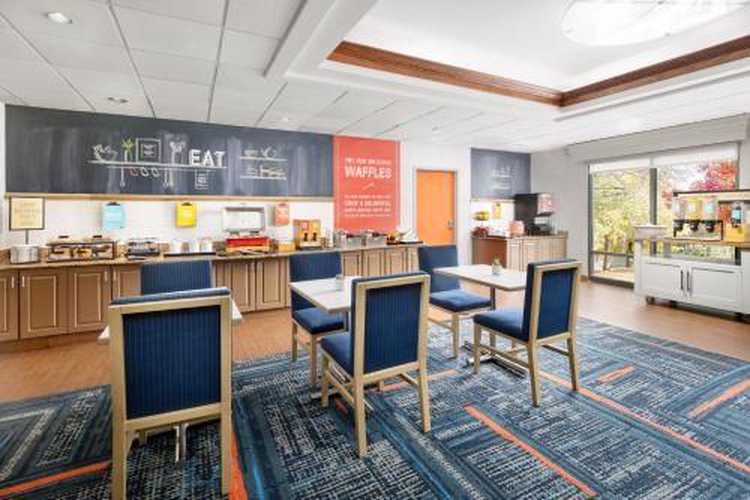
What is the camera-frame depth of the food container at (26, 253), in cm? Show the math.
Edges: (9, 254), (39, 253)
Real size across the line of sight ≈ 30.4 cm
Size in pixels = sqrt((39 - 9)^2 + (254 - 253)^2) = 30 px
Focal length ≈ 400 px
Distance = focal length * real size / size in pixels = 400 * 30.4 / 30 = 405.3 cm
